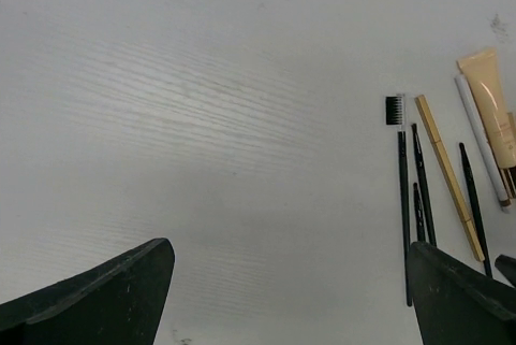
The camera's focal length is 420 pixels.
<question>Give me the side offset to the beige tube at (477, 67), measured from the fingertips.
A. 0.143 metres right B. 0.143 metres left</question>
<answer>A.</answer>
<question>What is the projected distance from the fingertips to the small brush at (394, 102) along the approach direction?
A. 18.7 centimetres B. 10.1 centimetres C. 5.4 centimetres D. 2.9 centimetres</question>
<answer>A.</answer>
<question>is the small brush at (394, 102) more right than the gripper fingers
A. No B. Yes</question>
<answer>B.</answer>
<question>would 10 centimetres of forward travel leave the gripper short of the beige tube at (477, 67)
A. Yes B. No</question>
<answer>A.</answer>
